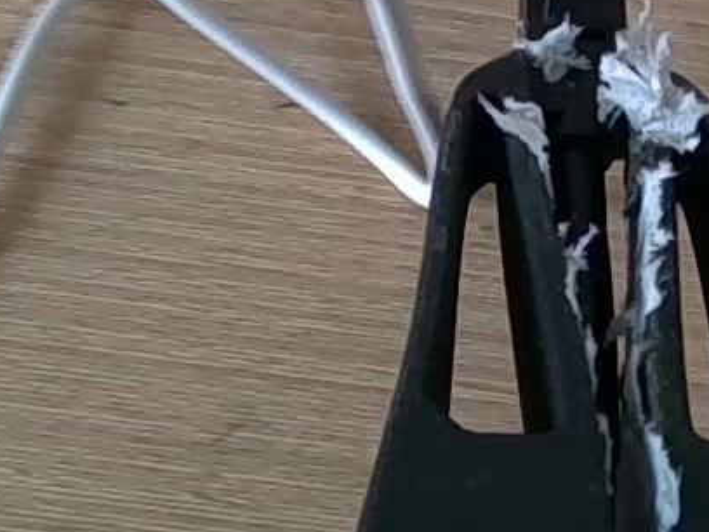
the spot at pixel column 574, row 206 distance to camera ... 0.108 metres
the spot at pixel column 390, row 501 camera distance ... 0.080 metres
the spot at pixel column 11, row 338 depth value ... 0.145 metres
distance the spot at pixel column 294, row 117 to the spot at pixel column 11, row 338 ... 0.045 metres
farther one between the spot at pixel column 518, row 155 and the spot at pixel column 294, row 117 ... The spot at pixel column 294, row 117
